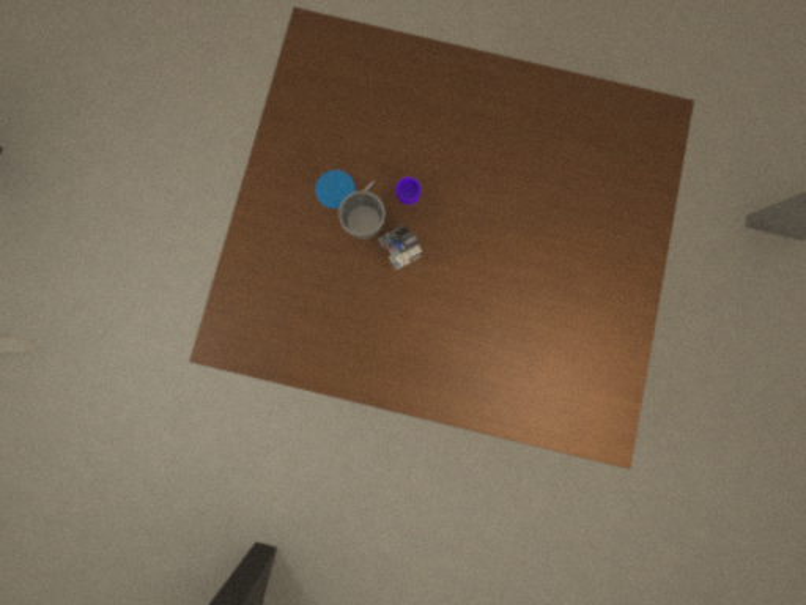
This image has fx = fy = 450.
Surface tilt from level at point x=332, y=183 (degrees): 0°
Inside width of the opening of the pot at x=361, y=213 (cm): 10.0 centimetres
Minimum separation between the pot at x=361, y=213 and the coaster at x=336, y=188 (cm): 1.8 centimetres
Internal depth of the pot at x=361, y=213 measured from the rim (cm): 6.6 centimetres
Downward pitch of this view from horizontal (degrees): 83°
